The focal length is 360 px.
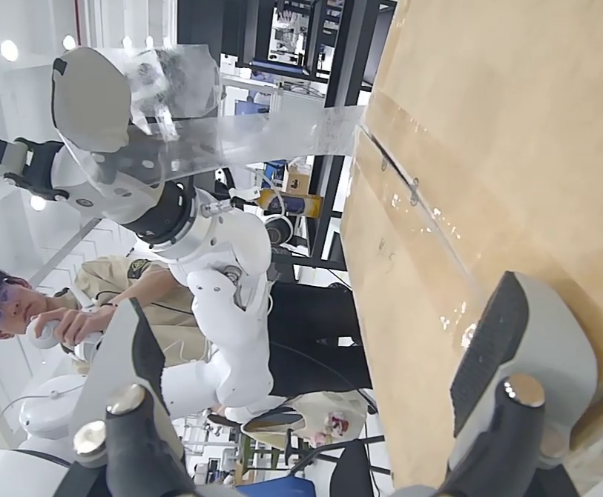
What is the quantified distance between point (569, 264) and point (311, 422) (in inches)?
59.59

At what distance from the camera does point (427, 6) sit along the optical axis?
0.216 m

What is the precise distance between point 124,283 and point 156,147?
0.896m

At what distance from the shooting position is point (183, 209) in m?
0.332

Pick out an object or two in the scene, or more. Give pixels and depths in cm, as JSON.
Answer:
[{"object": "box", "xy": [572, 132], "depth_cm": 9.4}]

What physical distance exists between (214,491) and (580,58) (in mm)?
140

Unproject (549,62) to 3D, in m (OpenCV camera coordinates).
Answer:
(0.079, -0.059, 0.107)

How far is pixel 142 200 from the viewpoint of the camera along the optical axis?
292mm

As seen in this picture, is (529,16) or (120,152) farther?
(120,152)

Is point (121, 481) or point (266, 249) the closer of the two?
point (121, 481)

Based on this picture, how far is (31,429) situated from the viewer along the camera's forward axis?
1.662ft

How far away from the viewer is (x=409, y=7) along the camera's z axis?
0.250 m

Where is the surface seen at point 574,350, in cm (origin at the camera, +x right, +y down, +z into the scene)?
(6.0, 2.3, 7.2)

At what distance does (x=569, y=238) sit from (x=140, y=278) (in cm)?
109.4

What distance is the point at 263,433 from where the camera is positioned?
1394mm

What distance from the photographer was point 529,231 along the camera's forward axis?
10.6 centimetres

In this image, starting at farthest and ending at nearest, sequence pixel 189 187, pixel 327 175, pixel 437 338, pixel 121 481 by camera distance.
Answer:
pixel 327 175 → pixel 189 187 → pixel 437 338 → pixel 121 481

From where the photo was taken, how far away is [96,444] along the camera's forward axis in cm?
7.5
